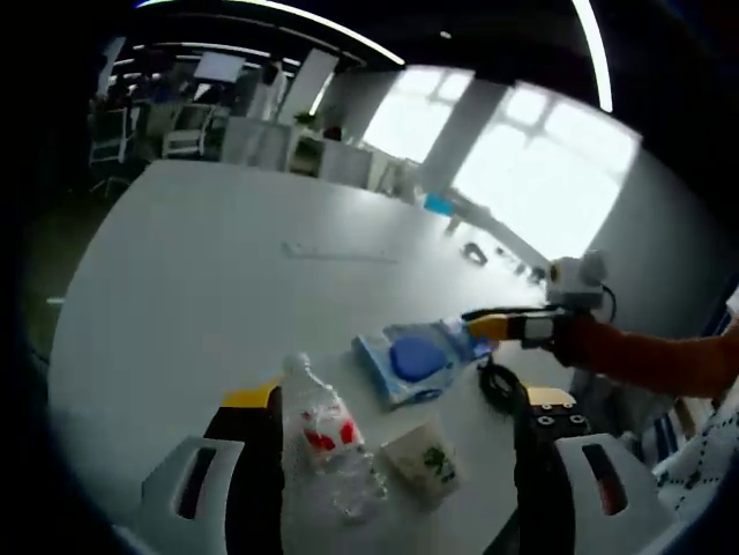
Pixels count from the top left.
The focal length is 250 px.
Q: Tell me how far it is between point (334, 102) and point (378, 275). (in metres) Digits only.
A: 5.555
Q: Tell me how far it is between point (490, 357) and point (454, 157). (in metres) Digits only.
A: 2.934
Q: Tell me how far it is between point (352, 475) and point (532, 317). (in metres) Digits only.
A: 0.256
